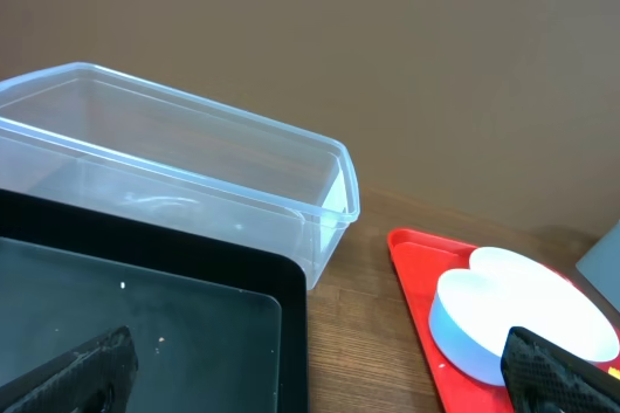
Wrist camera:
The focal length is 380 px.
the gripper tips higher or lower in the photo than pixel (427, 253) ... lower
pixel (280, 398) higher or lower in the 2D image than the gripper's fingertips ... lower
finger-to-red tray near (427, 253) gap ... 43 cm
